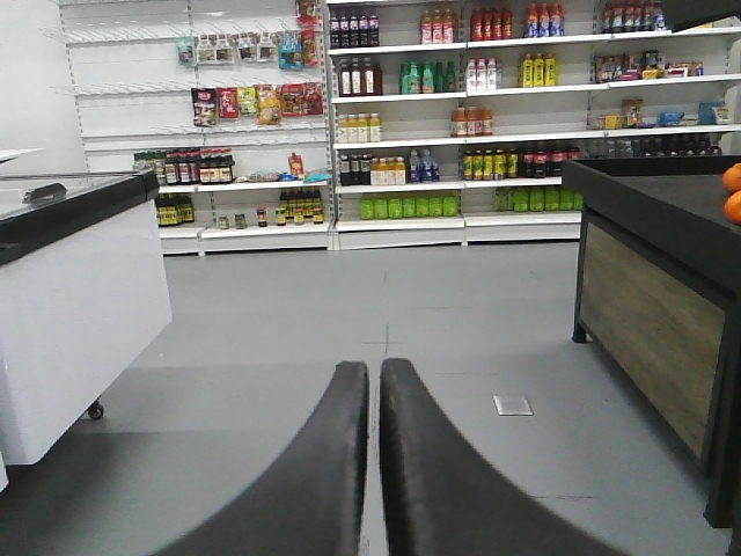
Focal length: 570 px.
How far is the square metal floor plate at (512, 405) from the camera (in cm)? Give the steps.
Physical size ≈ 11.4 cm
Edges: (496, 405), (530, 405)
Size in pixels = 530 − 496 = 34 px
Distance from the camera = focal length × physical size / size in pixels = 570 × 11.4 / 34 = 191.1 cm
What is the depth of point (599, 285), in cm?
206.7
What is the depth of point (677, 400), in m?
1.524
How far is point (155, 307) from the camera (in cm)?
181.7
